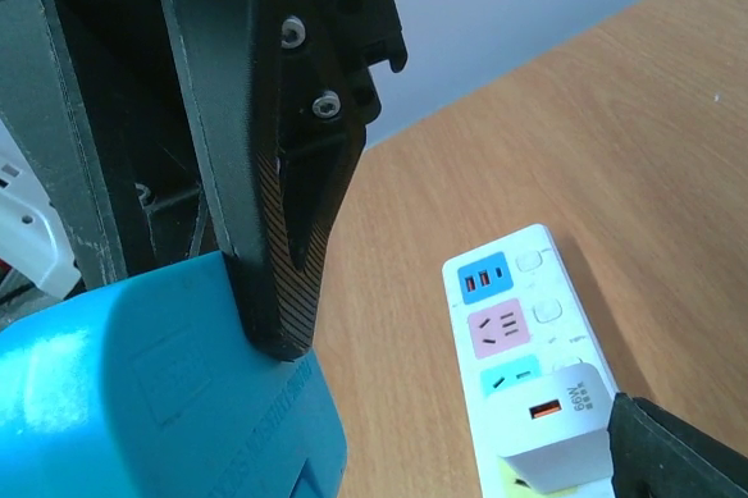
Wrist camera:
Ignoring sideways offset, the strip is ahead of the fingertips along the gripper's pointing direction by 210 millimeters.
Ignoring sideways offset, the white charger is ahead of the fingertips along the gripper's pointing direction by 75 millimeters.
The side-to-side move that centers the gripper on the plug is 27 millimeters left.
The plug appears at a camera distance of 52 millimeters.
